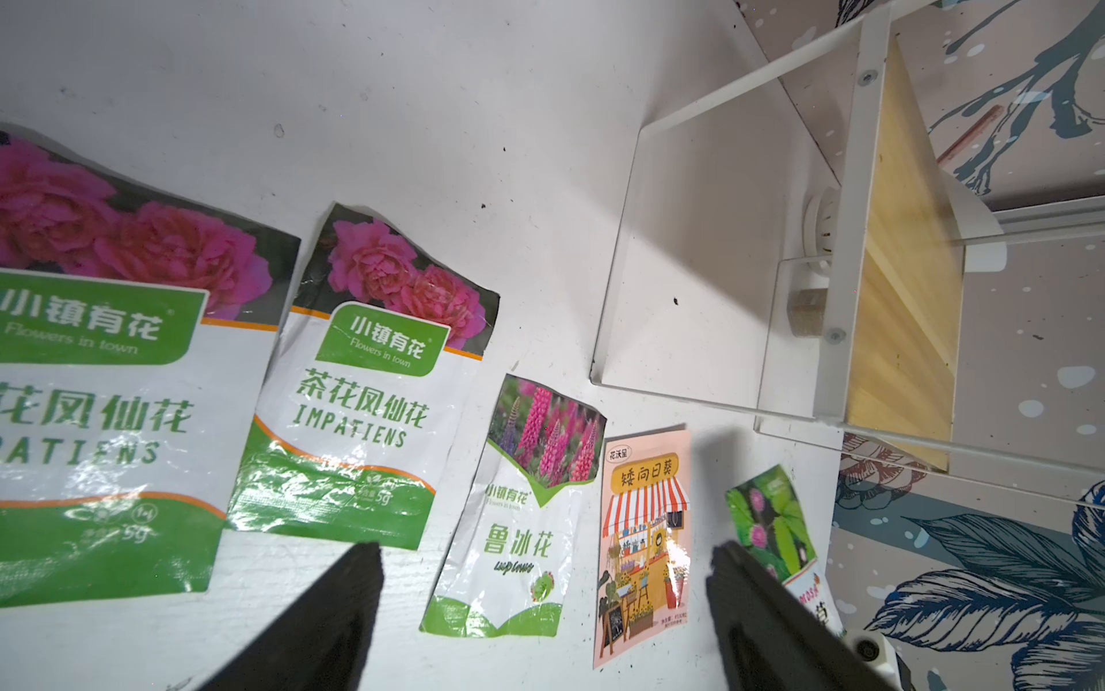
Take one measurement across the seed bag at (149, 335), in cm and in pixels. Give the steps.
True span ≈ 15.1 cm
Edges: (149, 189), (149, 593)
Span in pixels = 593 − 189 = 404 px
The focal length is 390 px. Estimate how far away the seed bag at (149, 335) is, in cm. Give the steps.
Depth = focal length × true span ÷ span in pixels = 390 × 15.1 ÷ 404 = 14.6 cm
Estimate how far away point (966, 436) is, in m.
0.603
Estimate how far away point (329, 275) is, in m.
0.186
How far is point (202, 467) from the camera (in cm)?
16.3
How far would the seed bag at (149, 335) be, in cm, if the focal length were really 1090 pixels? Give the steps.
Depth = focal length × true span ÷ span in pixels = 1090 × 15.1 ÷ 404 = 40.7 cm
